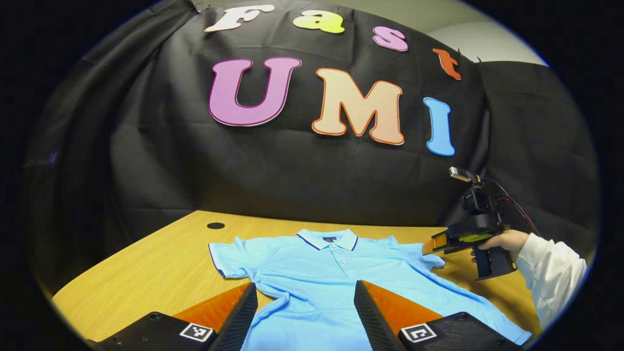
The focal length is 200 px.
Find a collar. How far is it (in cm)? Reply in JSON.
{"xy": [346, 240], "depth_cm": 50.2}
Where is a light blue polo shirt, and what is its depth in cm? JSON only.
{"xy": [316, 329], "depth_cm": 19.1}
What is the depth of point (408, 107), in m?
0.569
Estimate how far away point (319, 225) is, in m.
0.639
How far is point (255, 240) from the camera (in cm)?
44.8
